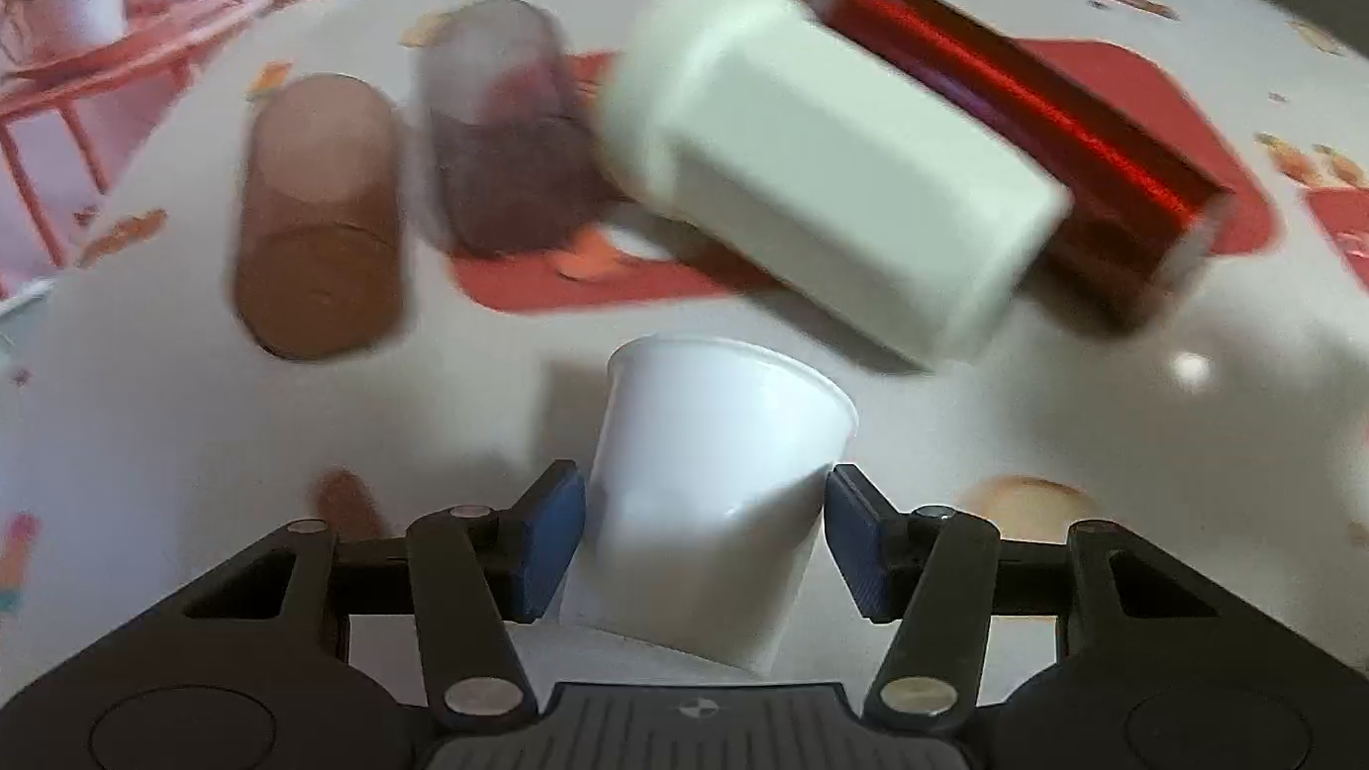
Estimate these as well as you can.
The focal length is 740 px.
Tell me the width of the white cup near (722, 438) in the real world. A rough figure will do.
roughly 5 cm

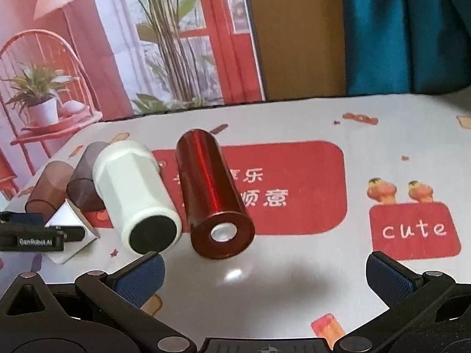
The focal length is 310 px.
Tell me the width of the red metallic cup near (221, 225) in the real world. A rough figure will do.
roughly 6 cm

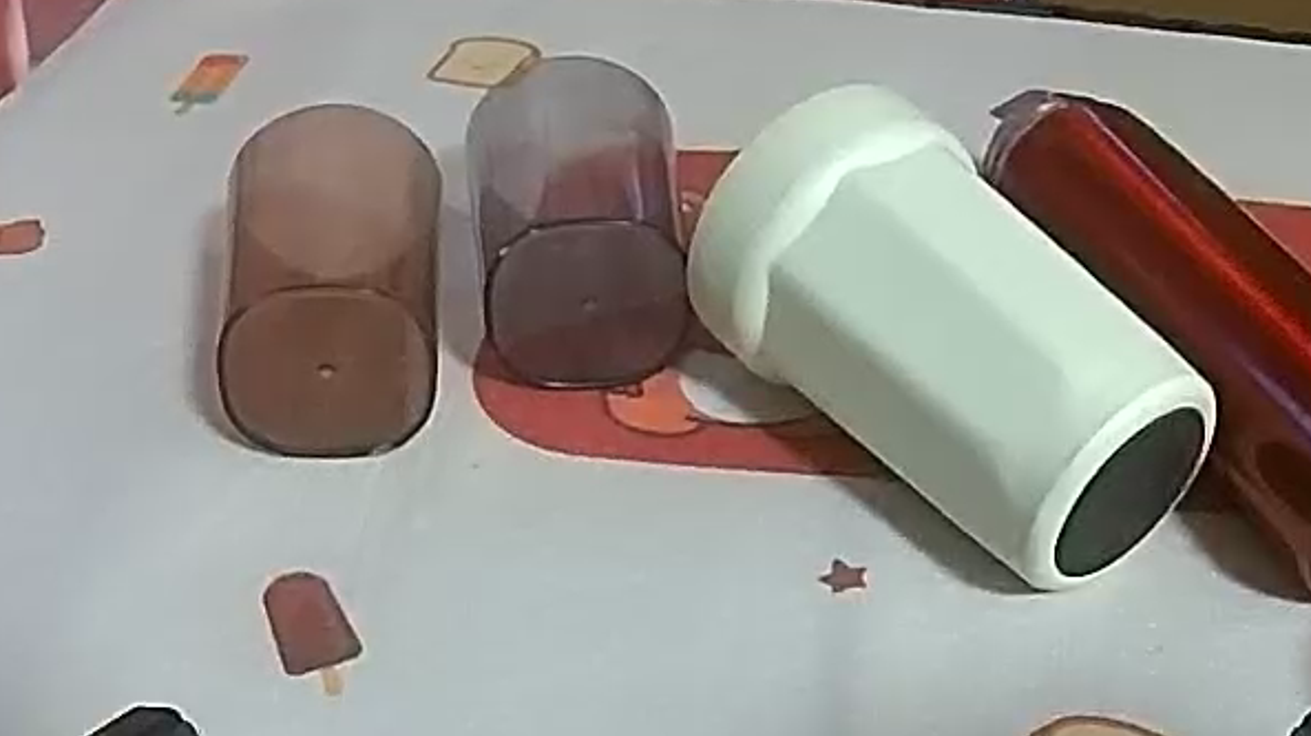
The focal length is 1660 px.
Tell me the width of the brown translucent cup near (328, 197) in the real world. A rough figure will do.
roughly 6 cm

